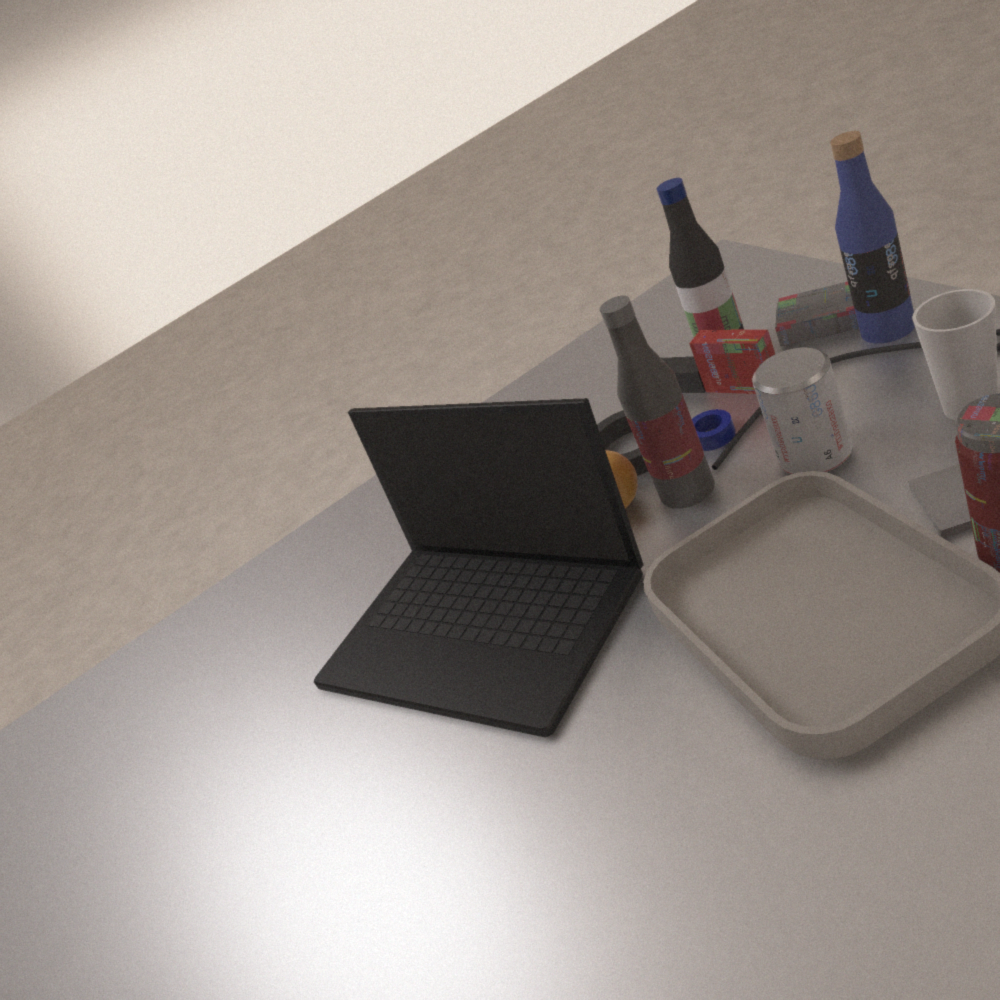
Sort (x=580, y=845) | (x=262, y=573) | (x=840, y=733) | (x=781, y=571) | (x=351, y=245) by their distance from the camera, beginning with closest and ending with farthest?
(x=840, y=733)
(x=580, y=845)
(x=781, y=571)
(x=262, y=573)
(x=351, y=245)

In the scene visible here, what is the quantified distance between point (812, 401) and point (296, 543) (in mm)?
689

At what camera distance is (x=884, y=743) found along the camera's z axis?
2.421 ft

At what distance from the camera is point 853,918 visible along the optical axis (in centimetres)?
64.9

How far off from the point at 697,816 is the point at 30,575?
10.235 ft

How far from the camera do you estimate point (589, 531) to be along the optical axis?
990 mm

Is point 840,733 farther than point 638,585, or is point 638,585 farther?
point 638,585

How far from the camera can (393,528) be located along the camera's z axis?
124.8 centimetres

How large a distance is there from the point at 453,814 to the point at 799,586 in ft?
1.184

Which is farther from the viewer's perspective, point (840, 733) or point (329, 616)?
point (329, 616)

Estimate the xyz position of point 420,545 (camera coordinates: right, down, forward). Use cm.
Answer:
(-9.1, 5.2, 115.7)

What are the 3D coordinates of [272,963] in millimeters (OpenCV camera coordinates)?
(-183, 373, 809)

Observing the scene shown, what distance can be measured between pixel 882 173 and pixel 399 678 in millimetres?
2723

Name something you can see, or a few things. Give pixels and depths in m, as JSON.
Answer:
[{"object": "bottle", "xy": [697, 265], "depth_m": 1.146}]

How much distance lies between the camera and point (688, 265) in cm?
114.9

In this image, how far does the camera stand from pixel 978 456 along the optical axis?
74.6 centimetres

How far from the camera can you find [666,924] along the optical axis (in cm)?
69.8

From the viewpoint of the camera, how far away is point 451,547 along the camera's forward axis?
1.126 metres
